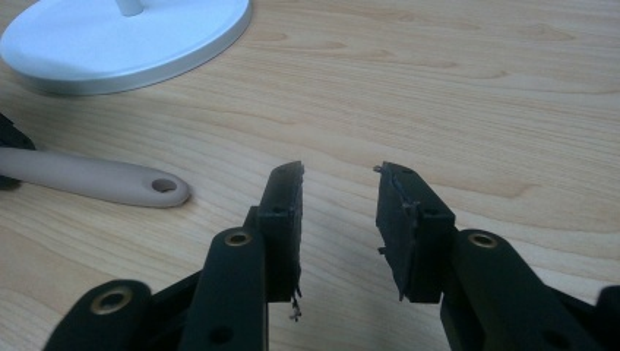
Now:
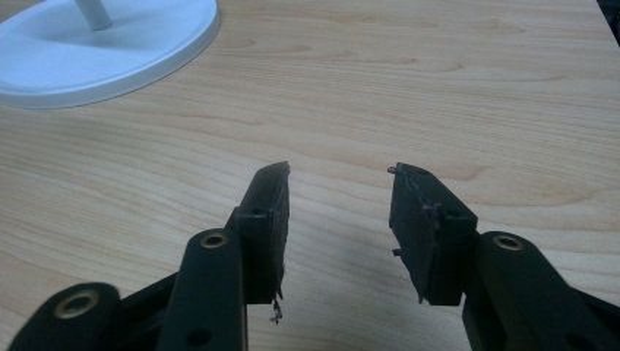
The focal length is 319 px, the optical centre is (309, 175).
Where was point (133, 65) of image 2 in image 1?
[165, 54]
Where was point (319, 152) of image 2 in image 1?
[355, 158]
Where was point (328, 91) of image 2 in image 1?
[364, 93]
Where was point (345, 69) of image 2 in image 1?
[382, 70]
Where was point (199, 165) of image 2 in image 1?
[230, 164]
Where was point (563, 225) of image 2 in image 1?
[619, 255]
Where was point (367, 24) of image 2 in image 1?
[405, 22]
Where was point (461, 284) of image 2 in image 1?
on the gripper
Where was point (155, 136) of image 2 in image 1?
[186, 130]
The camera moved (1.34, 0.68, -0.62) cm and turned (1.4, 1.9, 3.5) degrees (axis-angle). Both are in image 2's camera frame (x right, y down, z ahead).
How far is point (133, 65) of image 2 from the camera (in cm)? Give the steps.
Match in image 1: (165, 54)
Lens distortion: small
Without the rotation = (165, 54) rotated by (-1.4, -1.9, -3.5) degrees = (146, 70)
Shift in x = 146 - 133 = 13 px
Pixels from centre = 146 - 309 = -163 px
Depth = (focal length × move right - pixels from centre × move ahead) / shift = (319 × 1.34 - (-163) × (-0.62)) / 13 = (427.46 - 101.06) / 13 = 326.4 / 13 = 25.1 cm
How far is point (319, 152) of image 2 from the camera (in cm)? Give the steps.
Match in image 1: (355, 158)
Lens distortion: small
Without the rotation = (355, 158) rotated by (-1.4, -1.9, -3.5) degrees = (343, 163)
Shift in x = 343 - 319 = 24 px
Pixels from centre = 343 - 309 = 34 px
Depth = (focal length × move right - pixels from centre × move ahead) / shift = (319 × 1.34 - 34 × (-0.62)) / 24 = (427.46 - (-21.08)) / 24 = 448.54 / 24 = 18.7 cm
